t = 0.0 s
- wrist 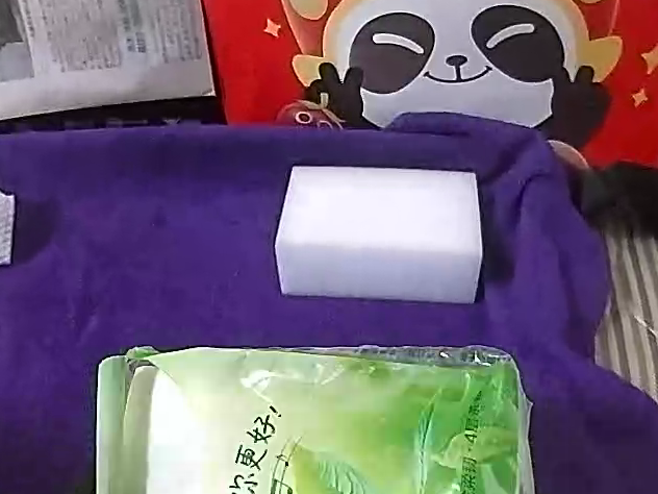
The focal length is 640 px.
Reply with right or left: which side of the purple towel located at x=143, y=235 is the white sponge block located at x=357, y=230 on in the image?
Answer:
Right.
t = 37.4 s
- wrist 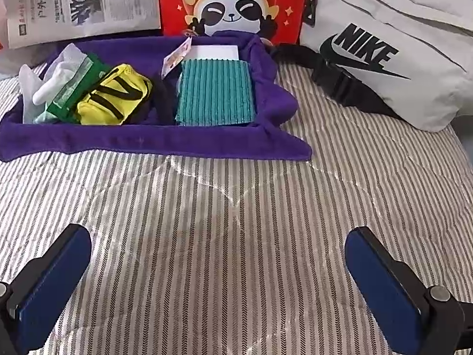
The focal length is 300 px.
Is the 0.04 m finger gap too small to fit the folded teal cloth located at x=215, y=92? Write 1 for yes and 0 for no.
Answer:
1
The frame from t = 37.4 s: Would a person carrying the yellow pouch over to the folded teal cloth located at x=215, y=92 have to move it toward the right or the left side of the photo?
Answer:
Right.
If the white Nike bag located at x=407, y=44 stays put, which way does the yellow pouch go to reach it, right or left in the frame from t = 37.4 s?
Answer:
Right.
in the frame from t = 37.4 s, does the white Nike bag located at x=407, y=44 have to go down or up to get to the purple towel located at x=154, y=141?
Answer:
Down.
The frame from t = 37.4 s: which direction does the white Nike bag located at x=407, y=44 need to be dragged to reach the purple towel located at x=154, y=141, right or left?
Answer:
Left.
